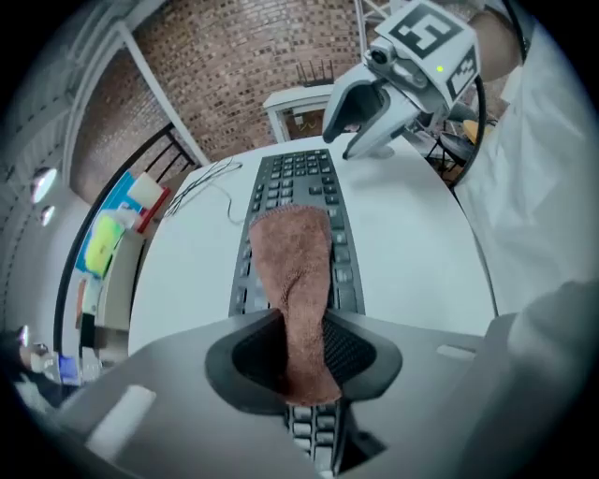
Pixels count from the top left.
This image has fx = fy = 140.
Prompt: Which is nearer in depth, the brown cloth seen at x=292, y=271 or the dark keyboard seen at x=302, y=181?
Response: The brown cloth.

Prompt: Tell me: point x=412, y=188 or point x=422, y=222, which is nearer the camera?
Response: Point x=422, y=222.

Prompt: From the camera's point of view, which is nearer: point x=303, y=226 or point x=424, y=218?
Response: Point x=303, y=226.

Prompt: Point x=259, y=198 — depth in inches? Roughly is fine. Don't use digits.
Response: Seven inches.

